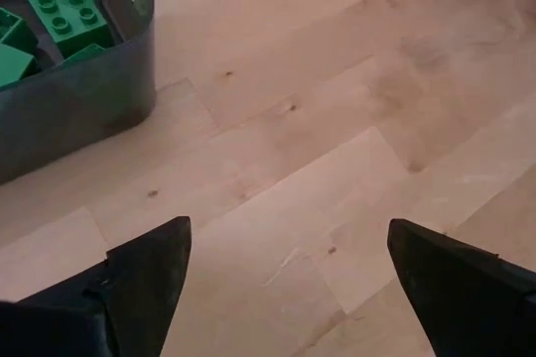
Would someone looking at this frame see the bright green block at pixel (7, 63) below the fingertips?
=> No.
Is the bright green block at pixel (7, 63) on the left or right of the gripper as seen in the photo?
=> The bright green block at pixel (7, 63)? left.
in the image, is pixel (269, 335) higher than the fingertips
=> No.
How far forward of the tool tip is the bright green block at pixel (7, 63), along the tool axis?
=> Approx. 0.083 m.
